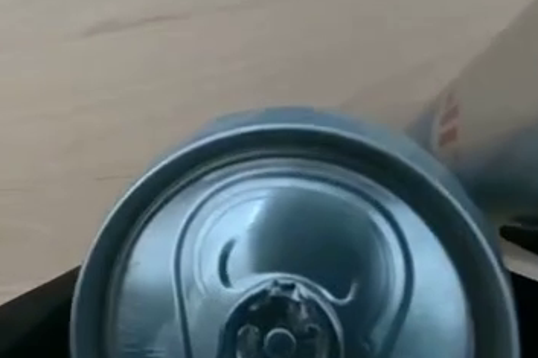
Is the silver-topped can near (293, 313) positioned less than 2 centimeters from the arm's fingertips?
nope

